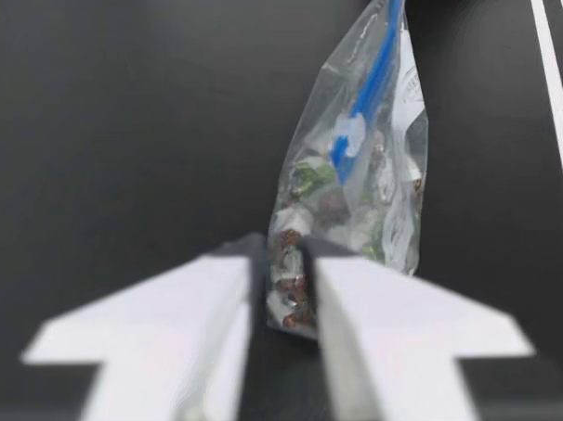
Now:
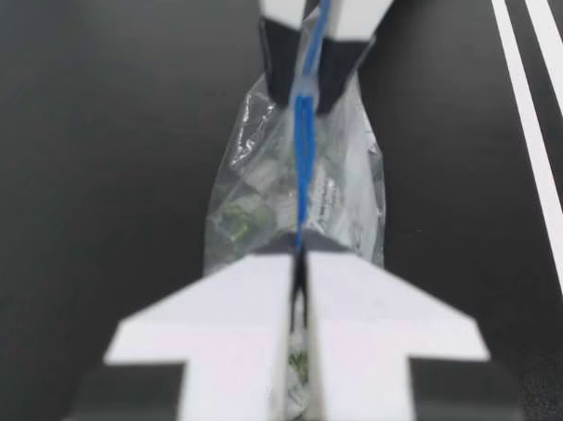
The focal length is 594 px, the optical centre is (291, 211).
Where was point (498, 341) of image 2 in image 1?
[521, 291]
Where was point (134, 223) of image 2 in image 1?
[212, 177]
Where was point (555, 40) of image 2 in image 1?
out of view
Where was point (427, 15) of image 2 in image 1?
[472, 19]
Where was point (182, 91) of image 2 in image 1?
[254, 72]
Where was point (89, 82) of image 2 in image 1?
[174, 61]
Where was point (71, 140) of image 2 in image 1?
[158, 107]
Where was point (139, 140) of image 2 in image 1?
[217, 110]
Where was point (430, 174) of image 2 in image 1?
[468, 153]
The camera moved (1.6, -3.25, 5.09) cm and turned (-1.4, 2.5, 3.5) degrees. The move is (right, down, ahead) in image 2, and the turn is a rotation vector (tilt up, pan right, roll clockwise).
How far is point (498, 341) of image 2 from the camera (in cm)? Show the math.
In image 1: (521, 291)
Lens distortion: small
Without the rotation = (521, 291) rotated by (1.4, -2.5, -3.5) degrees = (495, 262)
Disparity in y = 262 - 341 = -79 px
Pixels from centre = 262 - 211 = 51 px
Depth = (focal length · move down - pixels from centre · move ahead) / disparity = (594 · (-3.25) - 51 · 5.09) / (-79) = (-1930.5 - 259.59) / (-79) = -2190.09 / (-79) = 27.7 cm
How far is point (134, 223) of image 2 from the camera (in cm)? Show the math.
In image 1: (212, 177)
Lens distortion: small
Without the rotation = (212, 177) rotated by (1.4, -2.5, -3.5) degrees = (183, 168)
Disparity in y = 168 - 223 = -55 px
Pixels from centre = 168 - 211 = -43 px
Depth = (focal length · move down - pixels from centre · move ahead) / disparity = (594 · (-3.25) - (-43) · 5.09) / (-55) = (-1930.5 - (-218.87)) / (-55) = -1711.63 / (-55) = 31.1 cm
